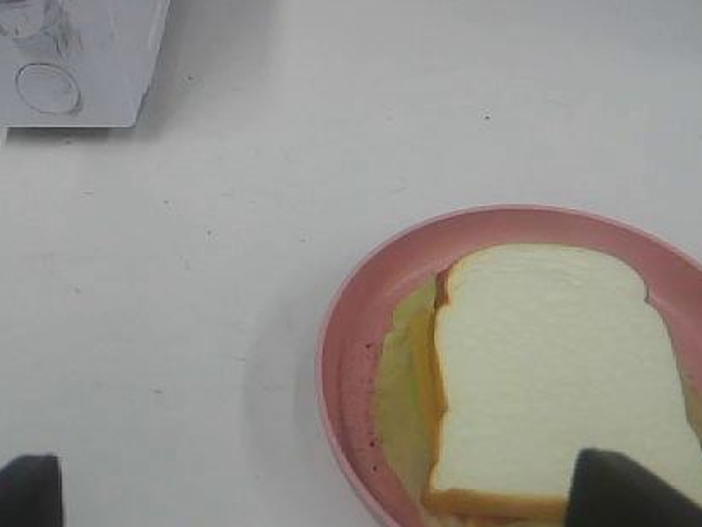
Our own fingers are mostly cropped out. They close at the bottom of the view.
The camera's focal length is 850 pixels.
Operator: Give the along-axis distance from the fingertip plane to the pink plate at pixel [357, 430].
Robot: 0.245 m
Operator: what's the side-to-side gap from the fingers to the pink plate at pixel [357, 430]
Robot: Right 0.026 m
